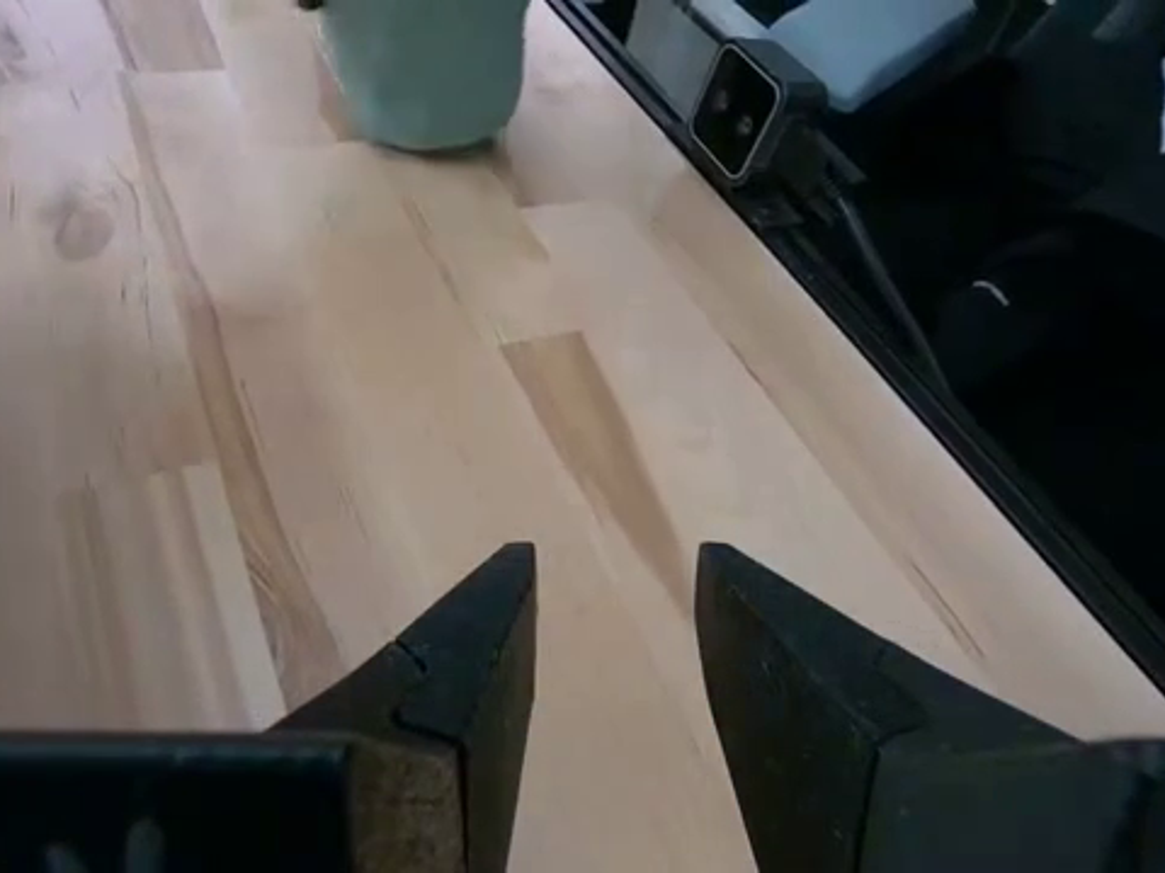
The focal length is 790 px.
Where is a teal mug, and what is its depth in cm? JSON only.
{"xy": [423, 52], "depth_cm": 28.0}
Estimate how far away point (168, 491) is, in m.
0.210
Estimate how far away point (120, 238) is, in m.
0.266
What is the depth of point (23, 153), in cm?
28.3
